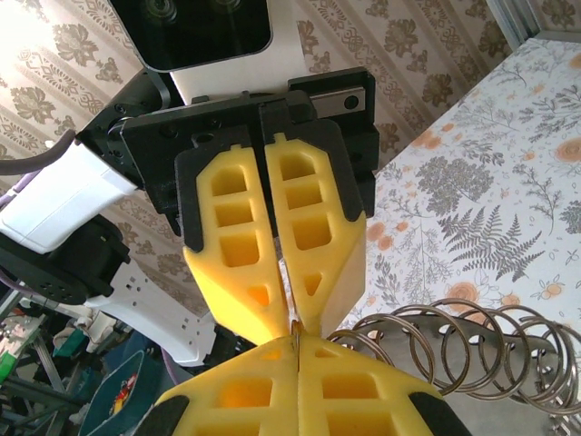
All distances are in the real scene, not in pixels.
Tell me how far it is between pixel (199, 391) and pixel (119, 285).

Looks like 0.413 m.

Tell me how far it is between pixel (391, 253) and pixel (165, 97).

Looks like 0.455 m.

Tell me how far it is between pixel (557, 47) and pixel (262, 16).

Looks like 0.686 m.

